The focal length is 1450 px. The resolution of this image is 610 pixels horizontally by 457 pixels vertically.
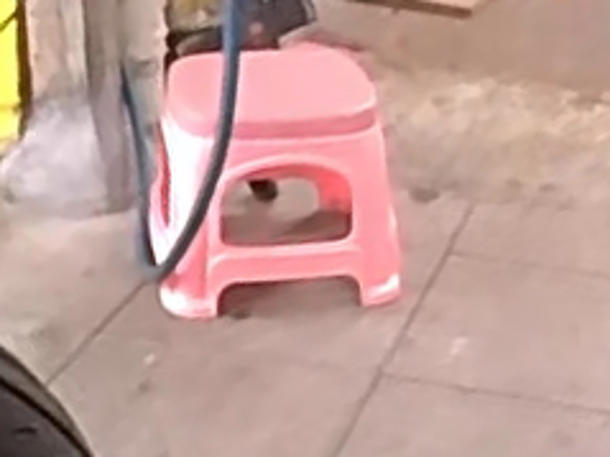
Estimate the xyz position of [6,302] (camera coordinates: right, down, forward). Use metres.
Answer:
(-0.301, 0.076, 1.521)

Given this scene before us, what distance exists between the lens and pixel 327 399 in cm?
138.1

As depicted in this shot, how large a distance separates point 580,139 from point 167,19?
573 millimetres

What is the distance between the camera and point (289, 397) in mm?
1383

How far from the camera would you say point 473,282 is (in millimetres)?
1606

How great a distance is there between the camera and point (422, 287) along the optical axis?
159.2 cm

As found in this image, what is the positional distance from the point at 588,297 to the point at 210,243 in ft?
1.364

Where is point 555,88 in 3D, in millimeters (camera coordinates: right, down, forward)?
(357, -201, 2049)

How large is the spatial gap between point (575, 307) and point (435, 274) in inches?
6.52

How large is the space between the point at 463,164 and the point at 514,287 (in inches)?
13.20

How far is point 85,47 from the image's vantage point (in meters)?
1.777

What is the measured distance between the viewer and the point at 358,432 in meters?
1.328

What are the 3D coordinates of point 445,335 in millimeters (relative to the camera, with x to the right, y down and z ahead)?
(145, 111, 1491)

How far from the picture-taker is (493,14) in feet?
7.704

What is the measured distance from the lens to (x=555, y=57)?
2.168 m

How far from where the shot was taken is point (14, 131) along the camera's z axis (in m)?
1.817
